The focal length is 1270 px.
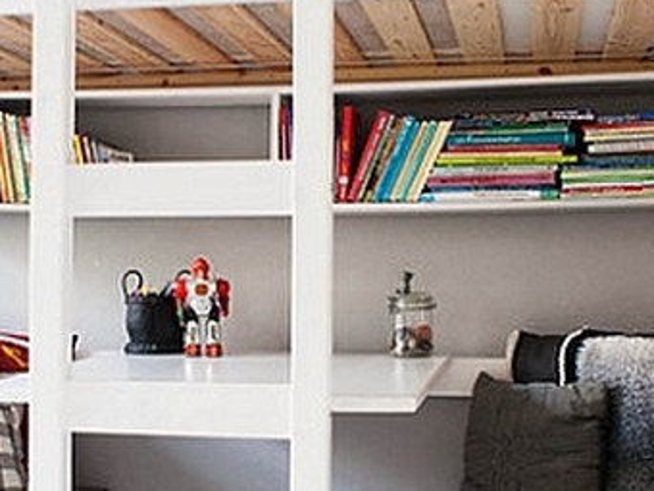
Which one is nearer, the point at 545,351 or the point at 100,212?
the point at 100,212

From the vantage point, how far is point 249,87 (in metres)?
3.22

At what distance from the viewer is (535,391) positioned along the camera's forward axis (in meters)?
2.82

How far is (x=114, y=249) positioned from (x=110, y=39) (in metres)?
0.72

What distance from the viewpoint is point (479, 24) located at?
2730 millimetres

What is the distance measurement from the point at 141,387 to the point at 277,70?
1327 mm

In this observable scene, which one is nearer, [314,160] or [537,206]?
[314,160]

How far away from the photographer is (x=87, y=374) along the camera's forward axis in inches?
91.9

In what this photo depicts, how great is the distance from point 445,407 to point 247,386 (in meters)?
1.20

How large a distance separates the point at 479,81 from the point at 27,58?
1.14m

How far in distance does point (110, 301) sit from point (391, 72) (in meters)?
0.99

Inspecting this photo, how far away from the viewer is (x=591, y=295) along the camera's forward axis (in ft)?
10.6

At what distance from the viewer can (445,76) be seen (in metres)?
3.17

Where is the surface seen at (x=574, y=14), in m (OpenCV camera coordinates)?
(0.50, -0.47, 2.67)

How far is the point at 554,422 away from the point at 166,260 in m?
1.21

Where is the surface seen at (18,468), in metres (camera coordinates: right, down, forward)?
(-0.71, 0.52, 2.86)

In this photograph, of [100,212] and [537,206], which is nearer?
[100,212]

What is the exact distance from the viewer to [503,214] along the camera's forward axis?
10.7ft

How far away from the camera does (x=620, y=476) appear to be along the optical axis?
8.89ft

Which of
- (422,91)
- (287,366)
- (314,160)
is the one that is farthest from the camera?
(422,91)

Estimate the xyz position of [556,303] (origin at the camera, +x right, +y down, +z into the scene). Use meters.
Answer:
(0.58, 0.15, 3.25)

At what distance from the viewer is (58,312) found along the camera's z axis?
2.21 metres

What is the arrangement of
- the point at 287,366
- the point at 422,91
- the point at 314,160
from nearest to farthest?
the point at 314,160
the point at 287,366
the point at 422,91
